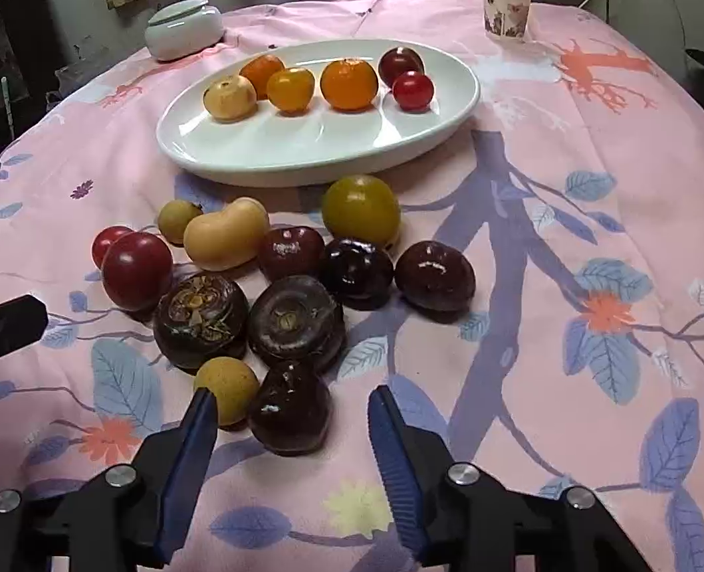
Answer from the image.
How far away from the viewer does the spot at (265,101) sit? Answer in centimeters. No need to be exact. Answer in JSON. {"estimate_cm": 34}
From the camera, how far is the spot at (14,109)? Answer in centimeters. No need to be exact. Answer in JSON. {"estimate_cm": 120}
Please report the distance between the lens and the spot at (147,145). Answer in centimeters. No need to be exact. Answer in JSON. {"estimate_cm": 33}
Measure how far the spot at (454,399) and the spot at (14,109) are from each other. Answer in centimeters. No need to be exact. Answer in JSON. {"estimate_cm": 199}
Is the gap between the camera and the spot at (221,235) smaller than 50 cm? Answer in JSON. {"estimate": true}
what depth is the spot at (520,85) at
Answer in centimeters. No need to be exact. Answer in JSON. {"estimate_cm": 33}
